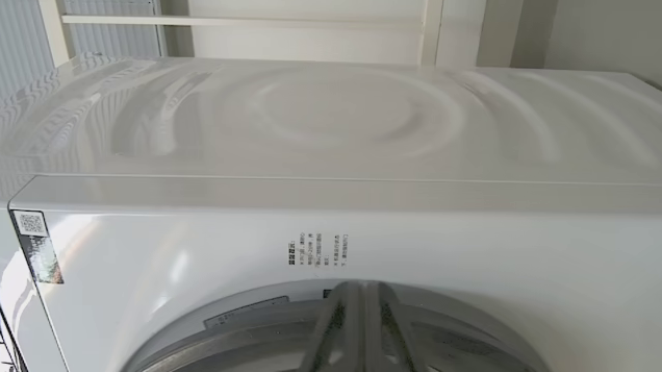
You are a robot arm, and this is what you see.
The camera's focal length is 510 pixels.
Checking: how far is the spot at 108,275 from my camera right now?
~389 mm.
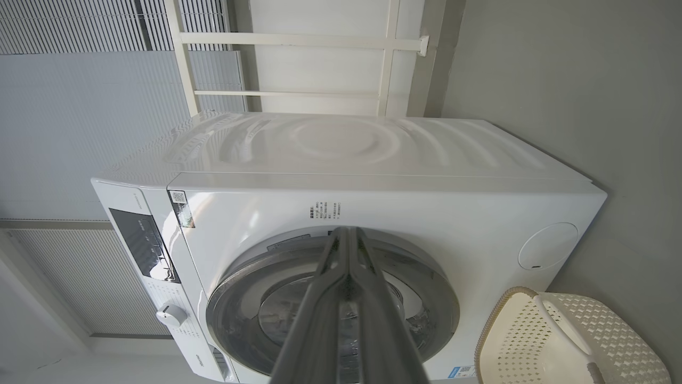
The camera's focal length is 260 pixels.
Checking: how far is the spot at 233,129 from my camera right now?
~563 mm.
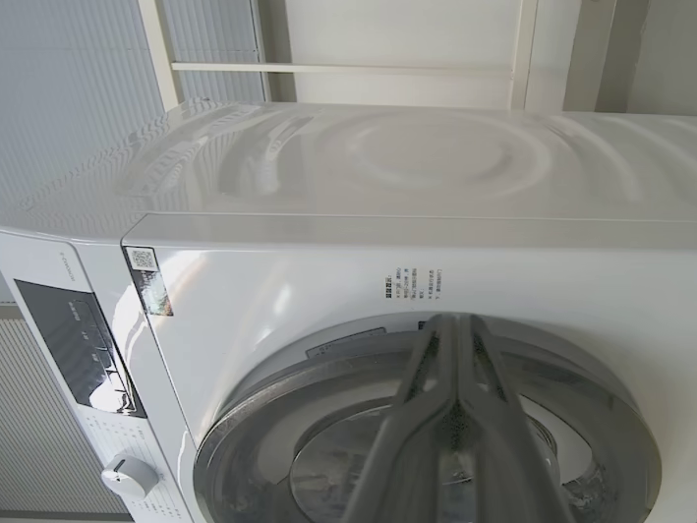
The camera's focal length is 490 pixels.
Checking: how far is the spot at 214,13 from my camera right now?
~1032 mm.
